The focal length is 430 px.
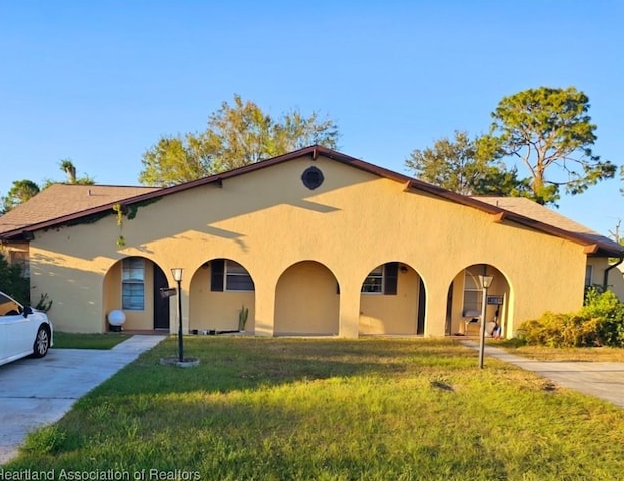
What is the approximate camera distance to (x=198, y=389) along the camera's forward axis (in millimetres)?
6568

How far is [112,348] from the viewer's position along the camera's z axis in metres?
9.78

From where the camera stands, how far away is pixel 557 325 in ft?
37.9

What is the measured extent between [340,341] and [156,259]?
547 centimetres

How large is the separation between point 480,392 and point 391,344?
4483mm

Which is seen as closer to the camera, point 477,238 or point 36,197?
point 477,238

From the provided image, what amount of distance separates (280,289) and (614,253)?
32.4 feet

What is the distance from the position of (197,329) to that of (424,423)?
28.3 ft

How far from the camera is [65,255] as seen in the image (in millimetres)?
11623

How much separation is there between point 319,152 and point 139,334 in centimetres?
700

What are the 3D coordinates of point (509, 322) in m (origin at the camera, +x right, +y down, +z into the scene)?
(5.74, 2.37, 12.59)

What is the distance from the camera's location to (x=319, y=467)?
4227mm

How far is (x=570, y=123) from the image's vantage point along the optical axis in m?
28.8

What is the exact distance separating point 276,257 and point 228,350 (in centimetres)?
321

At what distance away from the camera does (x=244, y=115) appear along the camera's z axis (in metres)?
31.0

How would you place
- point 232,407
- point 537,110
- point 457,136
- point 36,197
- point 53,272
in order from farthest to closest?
point 457,136
point 537,110
point 36,197
point 53,272
point 232,407

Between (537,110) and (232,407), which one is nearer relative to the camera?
(232,407)

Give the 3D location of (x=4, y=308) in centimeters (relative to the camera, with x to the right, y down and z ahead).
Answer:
(-520, 114, 731)

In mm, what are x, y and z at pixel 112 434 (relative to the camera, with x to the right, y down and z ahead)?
(-2223, 2161, 4818)

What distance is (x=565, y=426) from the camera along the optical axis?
5.58 meters

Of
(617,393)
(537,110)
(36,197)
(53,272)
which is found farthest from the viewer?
(537,110)

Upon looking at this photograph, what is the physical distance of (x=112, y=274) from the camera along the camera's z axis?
12599 mm

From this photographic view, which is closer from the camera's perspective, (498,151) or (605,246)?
(605,246)
